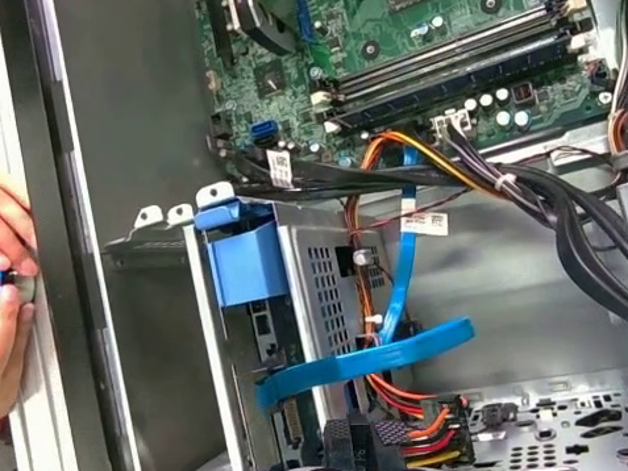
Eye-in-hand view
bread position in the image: bread not visible
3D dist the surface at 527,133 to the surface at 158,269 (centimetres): 22
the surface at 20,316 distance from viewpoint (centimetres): 46
